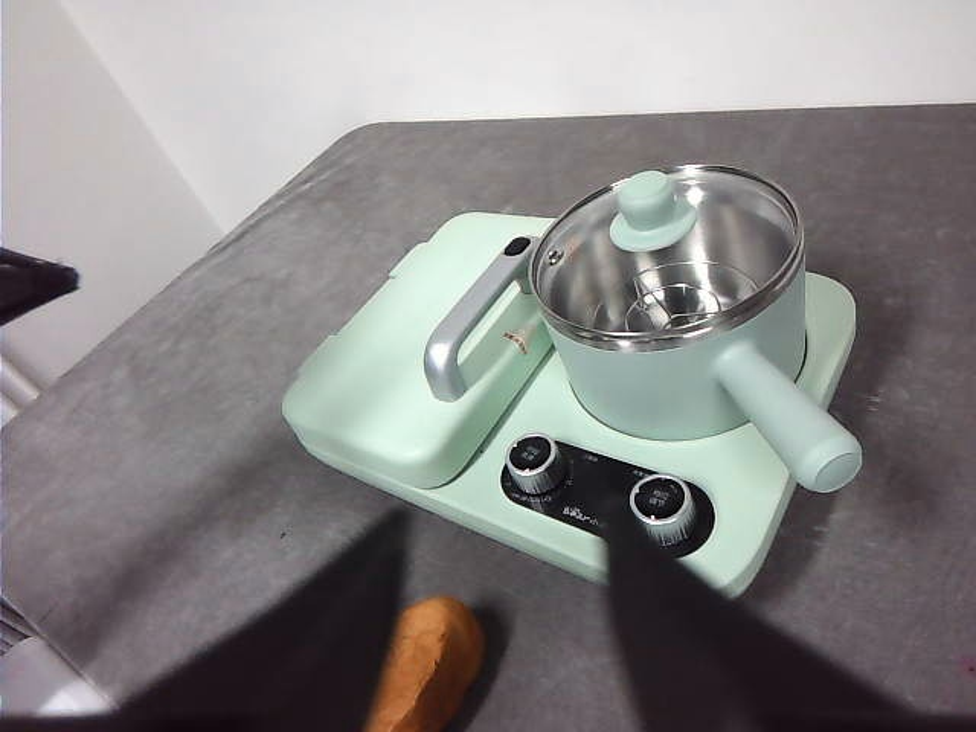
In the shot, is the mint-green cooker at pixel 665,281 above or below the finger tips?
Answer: In the shot, the mint-green cooker at pixel 665,281 is above the finger tips.
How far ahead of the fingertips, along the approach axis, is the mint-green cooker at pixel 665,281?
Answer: Around 28.5 centimeters forward.
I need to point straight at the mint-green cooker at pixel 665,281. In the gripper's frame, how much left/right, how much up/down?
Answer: The gripper should go 9.6 centimeters to the right and 2.8 centimeters down.
